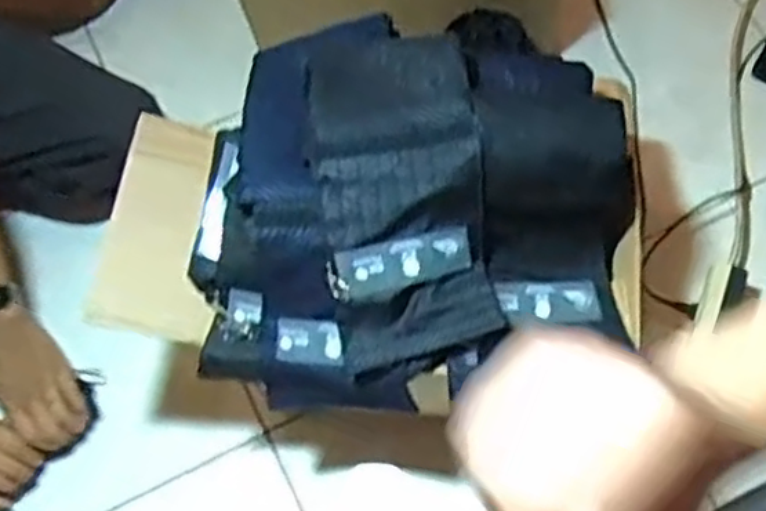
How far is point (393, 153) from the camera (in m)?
0.714
